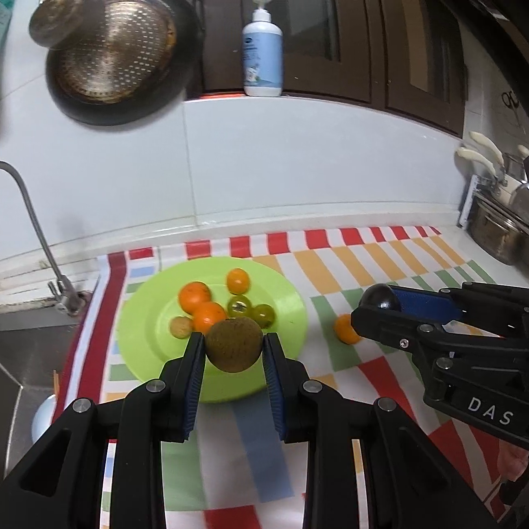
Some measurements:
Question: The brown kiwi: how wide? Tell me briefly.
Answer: The brown kiwi is roughly 2.7 cm across.

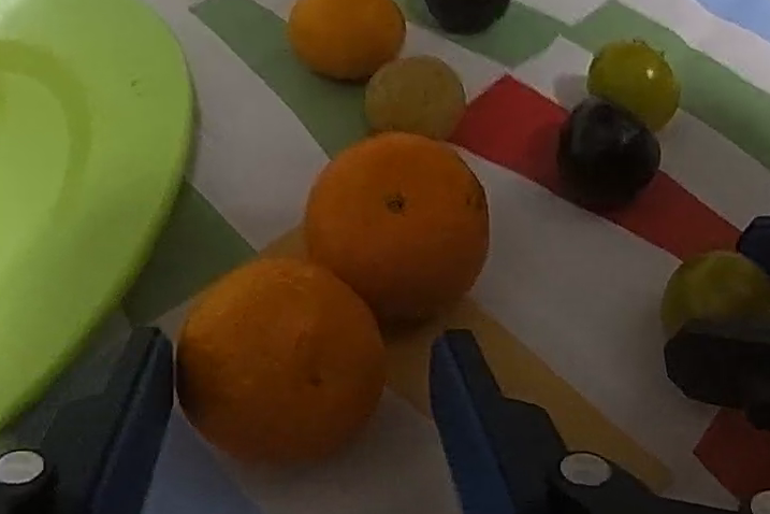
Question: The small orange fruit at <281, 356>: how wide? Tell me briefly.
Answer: The small orange fruit at <281, 356> is roughly 3.8 cm across.

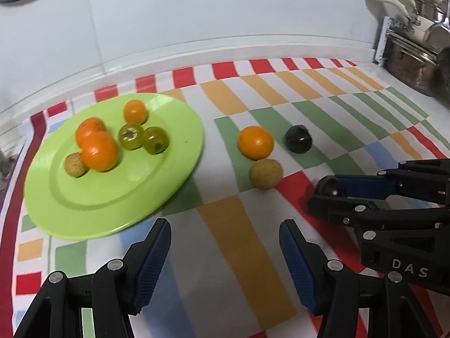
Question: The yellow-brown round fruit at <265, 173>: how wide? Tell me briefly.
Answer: The yellow-brown round fruit at <265, 173> is roughly 2.9 cm across.

